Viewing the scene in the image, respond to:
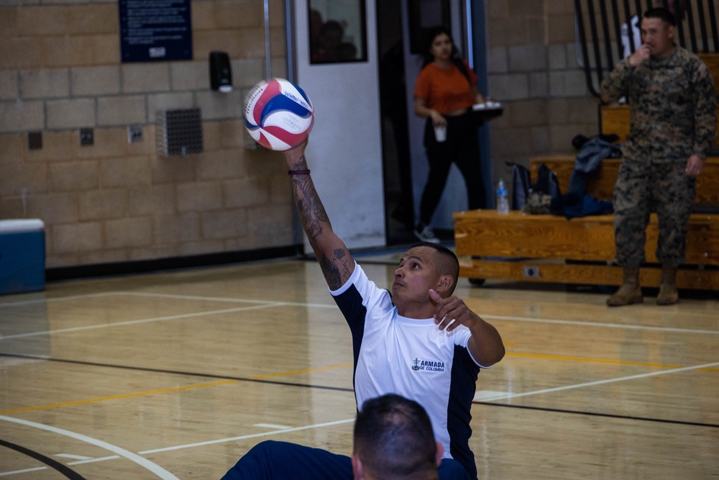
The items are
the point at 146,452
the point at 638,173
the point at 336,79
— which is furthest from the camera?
the point at 336,79

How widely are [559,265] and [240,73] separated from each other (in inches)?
210

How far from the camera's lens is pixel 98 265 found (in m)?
21.6

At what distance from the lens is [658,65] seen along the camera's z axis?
1606cm

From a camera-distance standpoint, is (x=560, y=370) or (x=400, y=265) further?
(x=560, y=370)

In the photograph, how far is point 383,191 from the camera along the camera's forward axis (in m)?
24.2

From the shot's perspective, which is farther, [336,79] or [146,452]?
[336,79]

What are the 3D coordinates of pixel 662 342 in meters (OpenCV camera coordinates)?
(1.78, 0.60, 13.95)

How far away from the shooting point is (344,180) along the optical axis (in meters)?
23.7

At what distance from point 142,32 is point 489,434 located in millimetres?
11968

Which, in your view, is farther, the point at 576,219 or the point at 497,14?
the point at 497,14

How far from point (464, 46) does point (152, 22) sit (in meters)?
5.09

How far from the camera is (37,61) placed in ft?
67.7

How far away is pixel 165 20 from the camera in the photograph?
21672mm

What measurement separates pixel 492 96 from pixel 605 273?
8319 mm

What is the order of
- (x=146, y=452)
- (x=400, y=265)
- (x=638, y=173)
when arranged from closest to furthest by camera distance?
(x=400, y=265) → (x=146, y=452) → (x=638, y=173)

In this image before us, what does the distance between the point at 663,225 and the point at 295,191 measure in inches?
368

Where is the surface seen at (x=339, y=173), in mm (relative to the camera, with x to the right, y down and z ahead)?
(-204, -658, 23594)

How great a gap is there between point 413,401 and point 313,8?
735 inches

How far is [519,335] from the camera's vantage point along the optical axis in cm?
1483

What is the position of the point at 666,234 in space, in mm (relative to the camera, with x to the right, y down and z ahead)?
(2104, -39, 16281)

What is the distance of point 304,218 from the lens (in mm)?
7281

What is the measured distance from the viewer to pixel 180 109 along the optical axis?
22.0 metres
